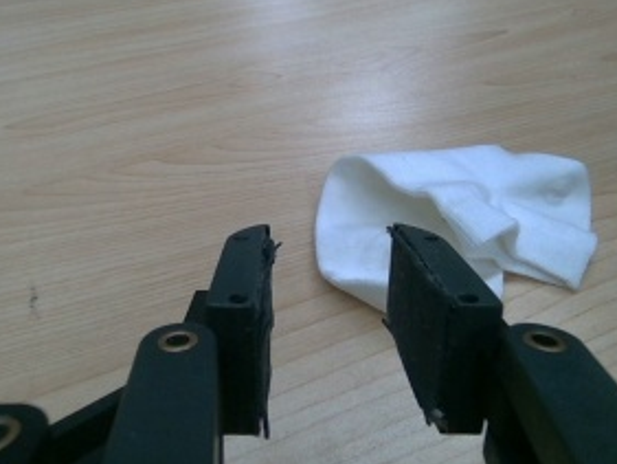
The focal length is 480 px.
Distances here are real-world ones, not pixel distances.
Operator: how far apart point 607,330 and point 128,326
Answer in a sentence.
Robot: The distance is about 181 mm.
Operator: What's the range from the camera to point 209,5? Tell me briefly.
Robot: Somewhere near 345 mm.
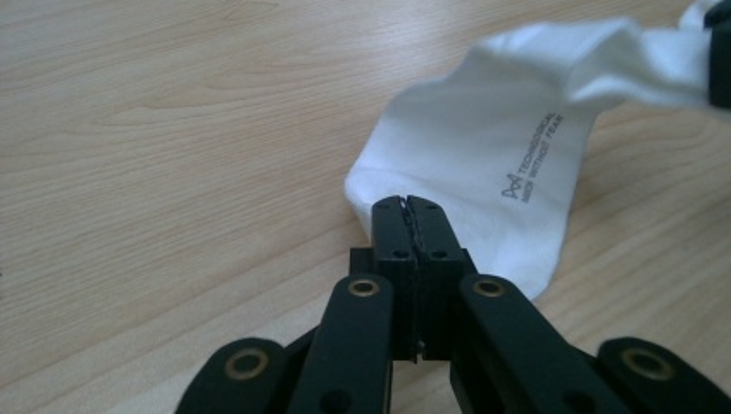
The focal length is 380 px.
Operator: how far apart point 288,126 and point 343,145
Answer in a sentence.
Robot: The distance is about 28 mm.
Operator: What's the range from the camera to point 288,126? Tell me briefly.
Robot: Somewhere near 171 mm.
